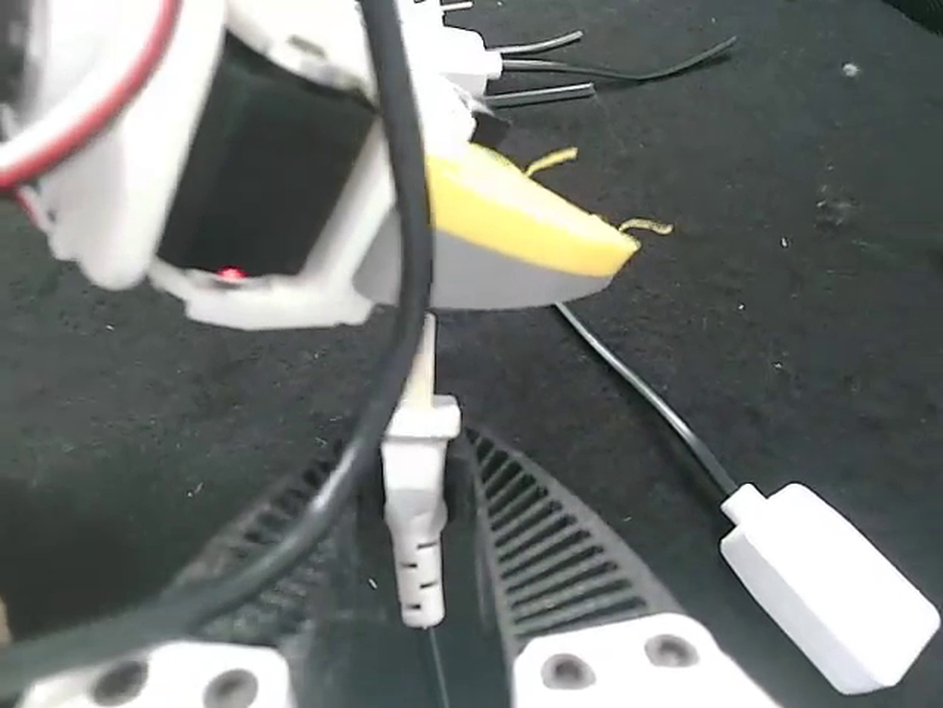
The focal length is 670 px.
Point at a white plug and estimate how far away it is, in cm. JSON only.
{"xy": [833, 593], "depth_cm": 17.2}
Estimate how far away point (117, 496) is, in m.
0.19
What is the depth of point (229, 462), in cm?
19.5
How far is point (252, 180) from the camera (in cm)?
8.1
